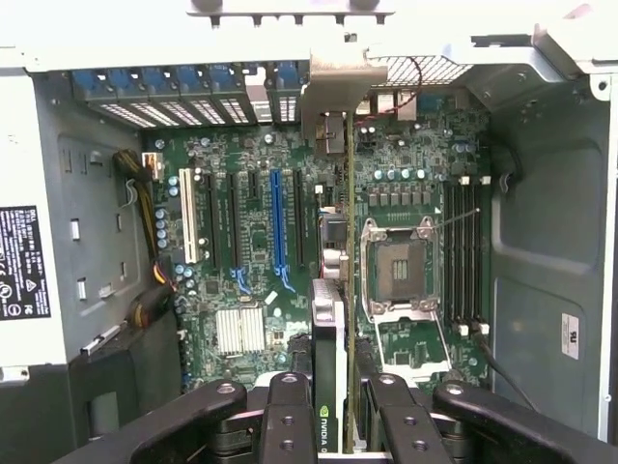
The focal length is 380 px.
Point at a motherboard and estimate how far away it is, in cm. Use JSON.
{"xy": [249, 203], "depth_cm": 35.9}
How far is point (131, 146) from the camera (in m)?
0.33
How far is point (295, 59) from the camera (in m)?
0.20
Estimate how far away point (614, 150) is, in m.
0.22
